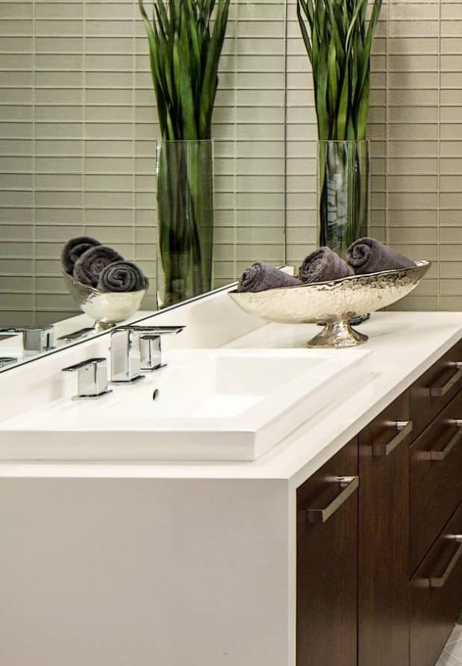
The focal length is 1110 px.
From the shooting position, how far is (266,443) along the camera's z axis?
5.14 ft

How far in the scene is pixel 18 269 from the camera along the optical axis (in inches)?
67.1

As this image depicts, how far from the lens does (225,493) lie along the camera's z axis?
4.67 feet

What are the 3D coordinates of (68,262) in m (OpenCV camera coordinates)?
(-0.28, -0.12, 1.89)

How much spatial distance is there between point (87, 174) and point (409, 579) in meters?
1.08

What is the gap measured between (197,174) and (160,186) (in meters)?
0.24

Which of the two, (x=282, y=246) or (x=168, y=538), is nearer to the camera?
(x=168, y=538)

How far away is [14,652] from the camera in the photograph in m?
1.46

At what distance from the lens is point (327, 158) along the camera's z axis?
2.99 meters

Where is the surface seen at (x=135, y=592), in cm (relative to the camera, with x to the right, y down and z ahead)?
(-12, 34, 144)

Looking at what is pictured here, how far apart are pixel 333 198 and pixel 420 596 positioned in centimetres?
108

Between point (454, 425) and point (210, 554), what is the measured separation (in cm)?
157

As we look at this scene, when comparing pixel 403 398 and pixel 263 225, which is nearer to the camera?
pixel 403 398

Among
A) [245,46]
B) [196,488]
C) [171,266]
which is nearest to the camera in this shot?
[196,488]

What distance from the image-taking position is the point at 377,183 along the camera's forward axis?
324 centimetres

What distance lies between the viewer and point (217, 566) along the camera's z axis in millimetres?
1427

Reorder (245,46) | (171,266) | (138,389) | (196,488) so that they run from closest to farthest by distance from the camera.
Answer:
(196,488)
(138,389)
(171,266)
(245,46)

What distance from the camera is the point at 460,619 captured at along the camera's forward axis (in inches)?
130

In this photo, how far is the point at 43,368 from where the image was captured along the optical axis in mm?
1792

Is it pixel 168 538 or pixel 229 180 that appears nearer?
pixel 168 538

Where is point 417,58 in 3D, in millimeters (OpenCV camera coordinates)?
(533, -785, 3175)

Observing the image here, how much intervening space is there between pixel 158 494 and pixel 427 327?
1.59m

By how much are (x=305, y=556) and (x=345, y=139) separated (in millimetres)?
1711
